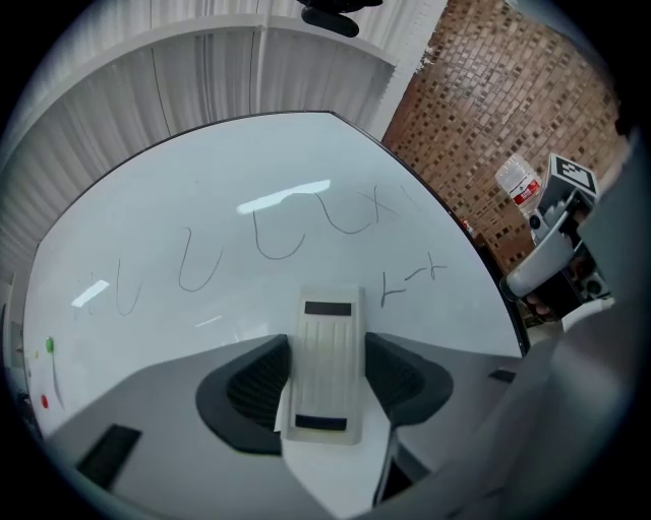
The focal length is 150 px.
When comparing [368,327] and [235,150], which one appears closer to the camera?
[368,327]

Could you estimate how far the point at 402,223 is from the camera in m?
0.204

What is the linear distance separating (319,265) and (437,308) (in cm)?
15.1

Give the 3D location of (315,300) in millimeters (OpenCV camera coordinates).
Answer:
(-6, 29, 100)

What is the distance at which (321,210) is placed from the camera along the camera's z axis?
0.618ft

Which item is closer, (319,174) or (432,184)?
(319,174)

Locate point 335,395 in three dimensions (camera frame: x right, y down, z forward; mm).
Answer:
(7, 88, 78)

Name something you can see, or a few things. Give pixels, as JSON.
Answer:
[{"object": "brick wall", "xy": [488, 90]}]

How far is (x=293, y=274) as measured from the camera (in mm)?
147

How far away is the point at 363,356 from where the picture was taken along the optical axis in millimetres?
89

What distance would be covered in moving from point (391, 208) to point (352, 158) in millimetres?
132

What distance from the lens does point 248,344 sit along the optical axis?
0.074 meters

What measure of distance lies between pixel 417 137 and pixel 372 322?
5.855ft

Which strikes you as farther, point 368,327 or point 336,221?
point 336,221

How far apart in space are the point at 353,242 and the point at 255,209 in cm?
12.4

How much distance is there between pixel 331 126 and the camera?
328 mm

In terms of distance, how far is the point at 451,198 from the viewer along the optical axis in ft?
3.619

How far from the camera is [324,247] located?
0.166m
